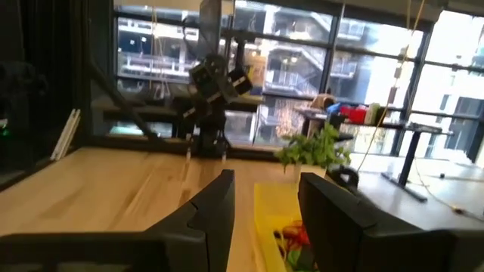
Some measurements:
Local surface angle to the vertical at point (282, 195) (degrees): 13
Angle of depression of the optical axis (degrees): 15
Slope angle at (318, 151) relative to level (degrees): 50
